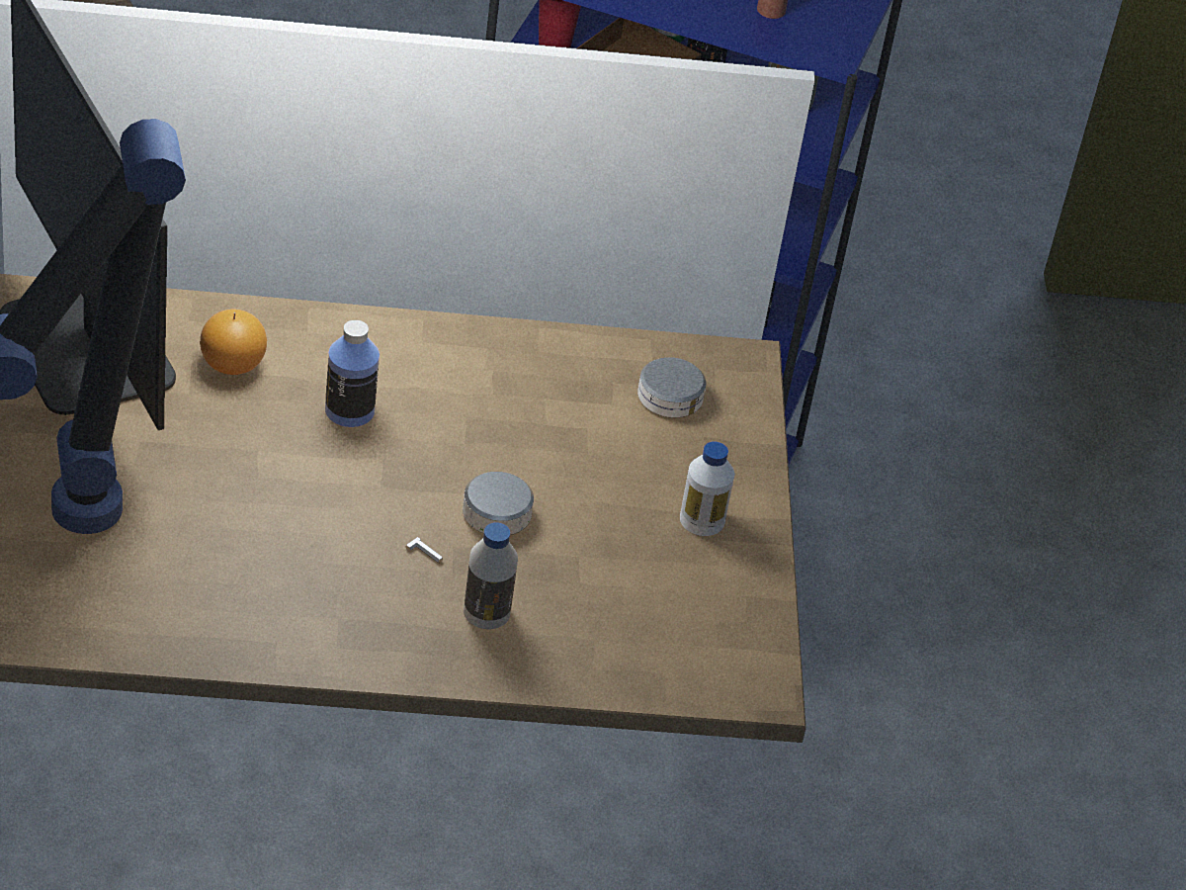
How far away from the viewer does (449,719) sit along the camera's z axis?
4.55 metres

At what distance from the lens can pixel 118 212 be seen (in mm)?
3108

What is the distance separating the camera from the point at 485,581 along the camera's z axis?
11.004 ft

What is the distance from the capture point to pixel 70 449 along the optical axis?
3379mm

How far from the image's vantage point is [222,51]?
376.6cm

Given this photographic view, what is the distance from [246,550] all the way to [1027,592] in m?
1.85

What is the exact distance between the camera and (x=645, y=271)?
13.194 feet

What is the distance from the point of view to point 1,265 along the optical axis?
5.20 metres

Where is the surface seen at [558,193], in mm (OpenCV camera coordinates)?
(-46, -341, 3927)

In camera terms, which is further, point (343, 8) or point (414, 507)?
point (343, 8)

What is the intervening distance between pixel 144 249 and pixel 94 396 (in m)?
0.22

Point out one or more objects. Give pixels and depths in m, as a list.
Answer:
- hex key (424,549): 3.482 m

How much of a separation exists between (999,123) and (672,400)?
2.37 meters

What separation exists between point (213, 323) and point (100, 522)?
0.33m

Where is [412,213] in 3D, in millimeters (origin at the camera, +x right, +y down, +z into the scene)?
(-246, -316, 3951)

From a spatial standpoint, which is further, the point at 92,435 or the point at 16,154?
the point at 16,154

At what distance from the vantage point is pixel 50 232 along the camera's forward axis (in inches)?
144.98

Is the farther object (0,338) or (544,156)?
(544,156)
